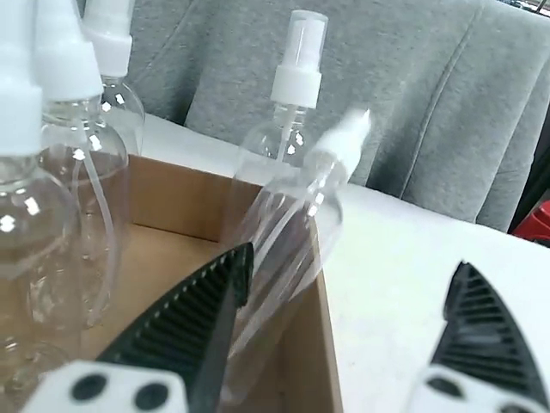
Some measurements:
When the point at (167, 59) and the point at (433, 381) are compared by camera distance, the farther is the point at (167, 59).
The point at (178, 200) appears at a camera distance of 0.249 m.
Straight-line distance, the point at (518, 342) to the point at (442, 181): 0.305 m.
From the point at (433, 381) to the point at (167, 59) it is 0.381 m.
Of the point at (516, 305) and the point at (518, 342), the one in front from the camera's view is the point at (518, 342).
